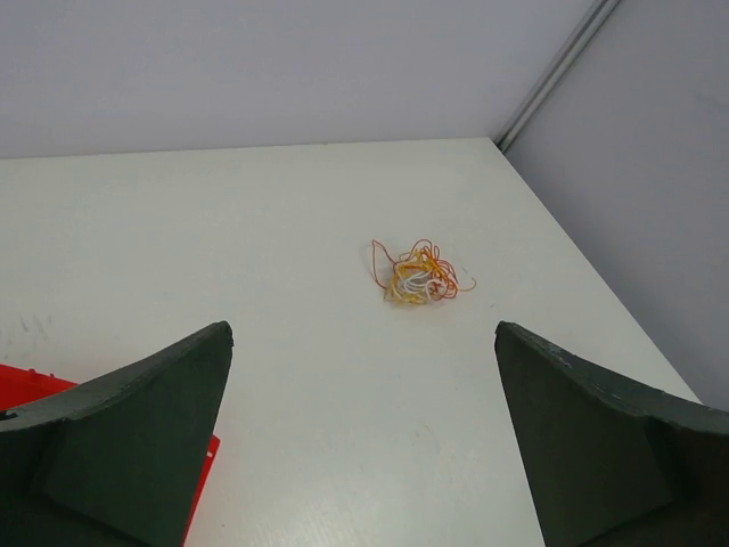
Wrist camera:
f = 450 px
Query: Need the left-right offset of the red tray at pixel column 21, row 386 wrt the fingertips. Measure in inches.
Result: About 10.0 in left.
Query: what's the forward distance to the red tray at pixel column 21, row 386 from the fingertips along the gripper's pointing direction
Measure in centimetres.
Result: I'd say 6.4 cm.
